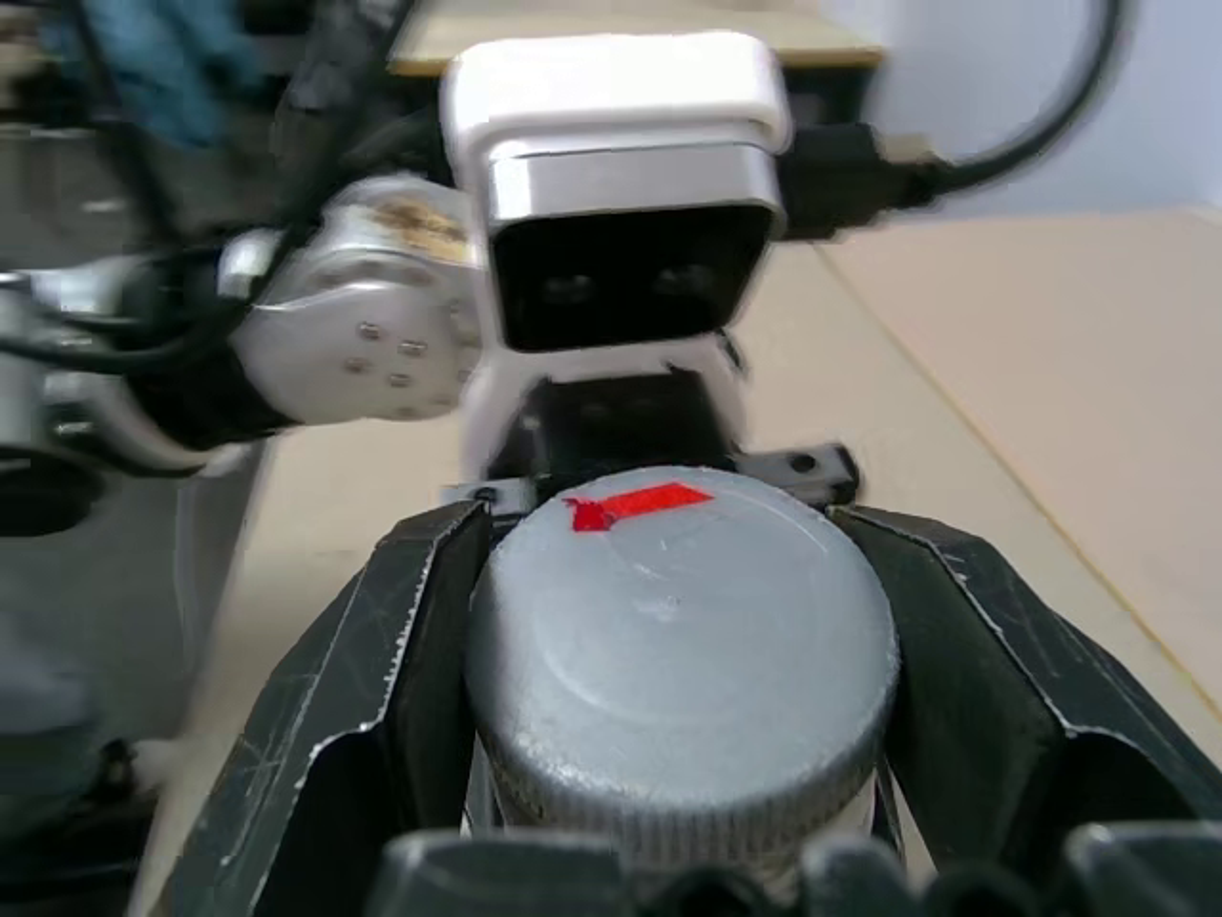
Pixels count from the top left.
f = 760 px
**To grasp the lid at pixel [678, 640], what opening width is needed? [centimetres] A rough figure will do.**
around 4 cm

